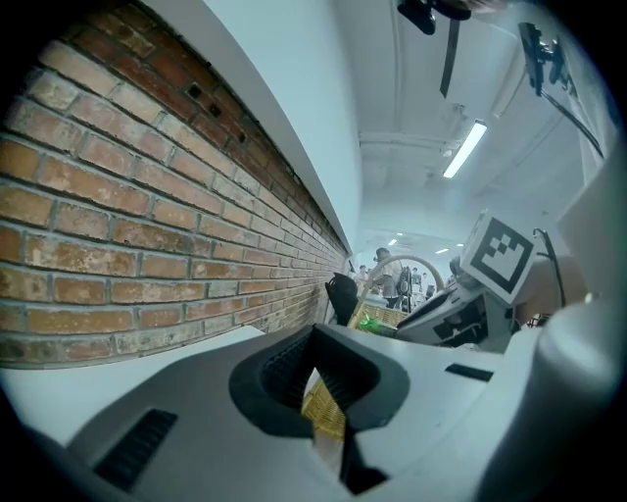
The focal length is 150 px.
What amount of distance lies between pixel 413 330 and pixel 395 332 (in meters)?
0.034

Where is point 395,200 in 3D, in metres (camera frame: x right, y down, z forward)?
(1.938, -1.219, 3.097)

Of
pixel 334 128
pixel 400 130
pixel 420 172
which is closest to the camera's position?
pixel 334 128

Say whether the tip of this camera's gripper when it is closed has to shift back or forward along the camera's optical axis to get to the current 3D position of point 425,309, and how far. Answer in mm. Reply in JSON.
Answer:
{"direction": "forward", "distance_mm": 73}

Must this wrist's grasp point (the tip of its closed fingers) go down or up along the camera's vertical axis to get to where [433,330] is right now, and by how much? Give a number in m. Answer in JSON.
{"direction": "down", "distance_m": 0.032}

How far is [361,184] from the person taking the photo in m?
2.584

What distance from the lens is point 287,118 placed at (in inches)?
13.13

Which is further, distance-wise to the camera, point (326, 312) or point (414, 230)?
point (414, 230)

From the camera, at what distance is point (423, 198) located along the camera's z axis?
2837 mm

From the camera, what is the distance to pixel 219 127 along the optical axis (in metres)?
0.289

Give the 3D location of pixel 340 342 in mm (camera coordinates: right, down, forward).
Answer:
(16, 51, 76)

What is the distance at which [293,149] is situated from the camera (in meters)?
0.472

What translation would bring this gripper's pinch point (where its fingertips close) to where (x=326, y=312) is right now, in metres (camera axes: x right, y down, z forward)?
(0.202, 0.821, 1.961)

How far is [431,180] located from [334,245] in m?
2.621

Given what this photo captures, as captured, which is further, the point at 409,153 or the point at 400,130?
the point at 409,153

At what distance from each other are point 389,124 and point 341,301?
8.015 feet

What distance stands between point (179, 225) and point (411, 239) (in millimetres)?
4186

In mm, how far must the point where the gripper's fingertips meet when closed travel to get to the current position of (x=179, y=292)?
378

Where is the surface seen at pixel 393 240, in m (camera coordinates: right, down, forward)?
(2.112, -0.310, 3.576)

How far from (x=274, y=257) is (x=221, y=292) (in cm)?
29.5

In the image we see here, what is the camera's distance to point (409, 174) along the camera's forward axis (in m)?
2.422

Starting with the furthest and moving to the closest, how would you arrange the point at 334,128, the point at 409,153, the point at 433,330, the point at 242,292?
the point at 409,153 → the point at 334,128 → the point at 242,292 → the point at 433,330

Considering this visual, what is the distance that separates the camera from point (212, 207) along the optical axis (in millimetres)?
341

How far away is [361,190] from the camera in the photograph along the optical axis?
2683 millimetres

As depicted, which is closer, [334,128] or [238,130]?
[238,130]

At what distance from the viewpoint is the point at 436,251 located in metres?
3.459

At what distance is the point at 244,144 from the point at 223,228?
0.901 feet
